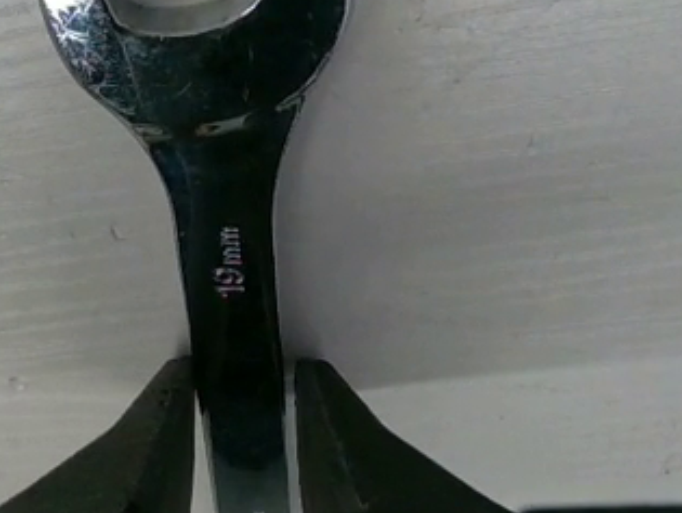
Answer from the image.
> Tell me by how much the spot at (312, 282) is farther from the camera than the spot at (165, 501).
2.9 cm.
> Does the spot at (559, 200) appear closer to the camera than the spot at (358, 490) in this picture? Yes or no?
No.
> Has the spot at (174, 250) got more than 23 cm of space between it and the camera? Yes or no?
No.
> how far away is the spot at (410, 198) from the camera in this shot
I'd estimate 12.7 cm.
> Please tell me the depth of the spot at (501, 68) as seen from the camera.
Somewhere near 11.6 cm.
